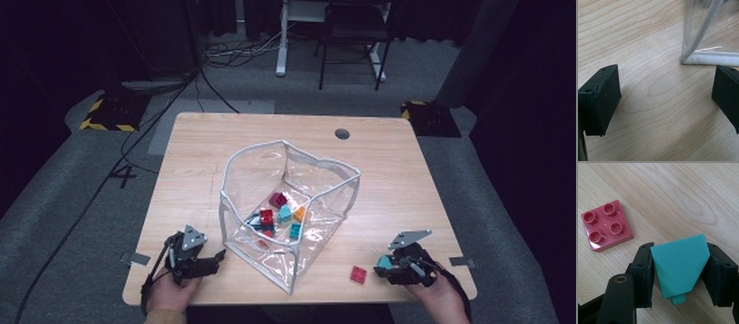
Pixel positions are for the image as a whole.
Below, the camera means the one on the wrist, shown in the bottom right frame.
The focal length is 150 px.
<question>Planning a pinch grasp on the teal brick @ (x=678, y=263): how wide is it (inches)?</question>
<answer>1.0 in</answer>
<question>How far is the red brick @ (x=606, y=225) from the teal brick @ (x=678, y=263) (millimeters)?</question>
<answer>65 mm</answer>
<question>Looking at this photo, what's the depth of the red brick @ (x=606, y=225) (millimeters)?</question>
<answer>109 mm</answer>
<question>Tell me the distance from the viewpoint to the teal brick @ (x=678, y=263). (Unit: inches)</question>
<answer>3.1 in</answer>
